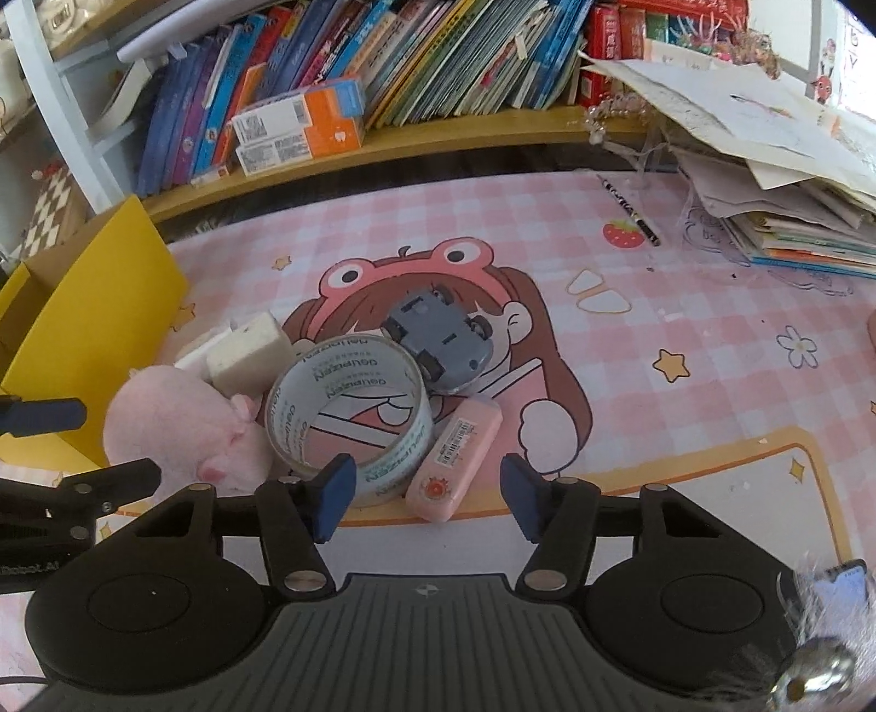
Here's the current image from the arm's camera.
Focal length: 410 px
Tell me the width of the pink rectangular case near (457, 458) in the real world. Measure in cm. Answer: 2.5 cm
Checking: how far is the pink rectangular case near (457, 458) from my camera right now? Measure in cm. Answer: 19.4 cm
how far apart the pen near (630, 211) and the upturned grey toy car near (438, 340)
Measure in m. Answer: 0.251 m
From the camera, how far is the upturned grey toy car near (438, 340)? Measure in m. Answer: 0.212 m
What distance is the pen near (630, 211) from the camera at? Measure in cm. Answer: 32.5 cm
